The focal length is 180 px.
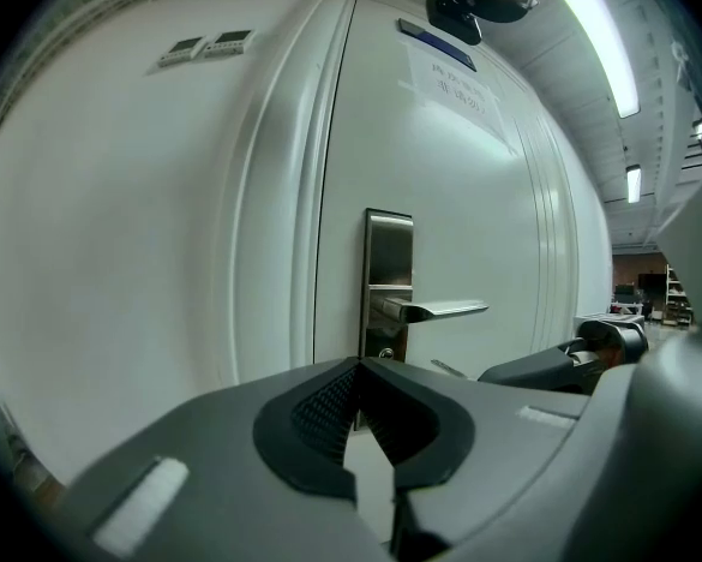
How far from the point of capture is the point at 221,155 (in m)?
0.165

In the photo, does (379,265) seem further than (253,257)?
Yes

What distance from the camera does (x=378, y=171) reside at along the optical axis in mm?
225

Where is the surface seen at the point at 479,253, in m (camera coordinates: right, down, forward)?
(0.228, -0.046, 0.278)

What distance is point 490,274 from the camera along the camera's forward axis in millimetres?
288

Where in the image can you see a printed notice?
(454, 85)

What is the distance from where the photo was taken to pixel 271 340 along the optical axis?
19.1 centimetres

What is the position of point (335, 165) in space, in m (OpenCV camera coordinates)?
(-0.022, -0.151, 0.210)

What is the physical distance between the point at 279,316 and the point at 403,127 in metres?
0.333

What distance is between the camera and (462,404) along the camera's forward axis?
54 mm

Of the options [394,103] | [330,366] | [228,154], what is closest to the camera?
[330,366]

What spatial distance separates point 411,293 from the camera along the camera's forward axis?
0.235 meters

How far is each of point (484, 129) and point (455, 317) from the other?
0.438 metres

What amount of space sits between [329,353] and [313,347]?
0.070 ft

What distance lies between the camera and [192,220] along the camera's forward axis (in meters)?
0.167

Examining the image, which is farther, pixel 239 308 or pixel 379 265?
pixel 379 265

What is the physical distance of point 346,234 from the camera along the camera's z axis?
0.719 feet

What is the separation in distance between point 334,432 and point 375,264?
178 mm
